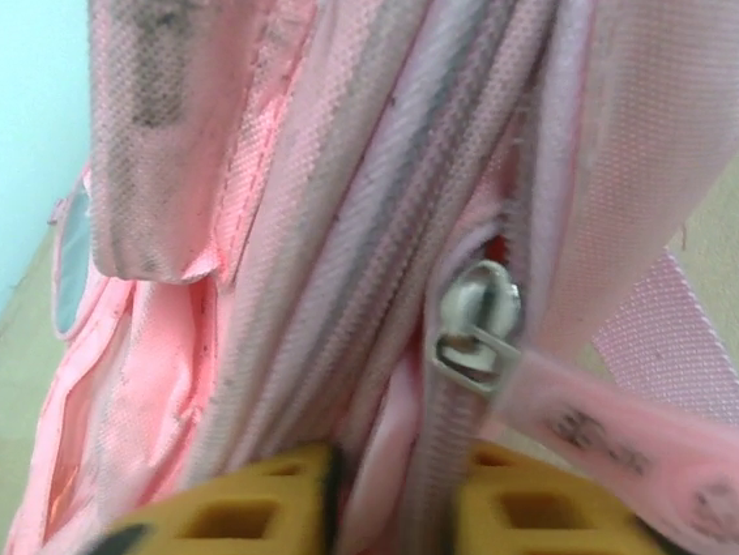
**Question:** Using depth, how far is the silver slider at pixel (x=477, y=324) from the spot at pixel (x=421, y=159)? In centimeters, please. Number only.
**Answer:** 2.4

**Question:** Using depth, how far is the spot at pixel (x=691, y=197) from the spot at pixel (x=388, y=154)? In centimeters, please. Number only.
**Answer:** 4.3

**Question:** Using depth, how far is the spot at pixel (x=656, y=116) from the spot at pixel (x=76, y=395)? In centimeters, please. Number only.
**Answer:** 23.7

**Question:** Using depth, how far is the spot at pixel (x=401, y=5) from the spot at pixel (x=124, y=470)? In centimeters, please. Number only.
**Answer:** 10.9

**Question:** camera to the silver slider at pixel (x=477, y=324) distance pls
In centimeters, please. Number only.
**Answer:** 7.0

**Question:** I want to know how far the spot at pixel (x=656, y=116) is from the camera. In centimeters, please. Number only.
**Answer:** 6.4

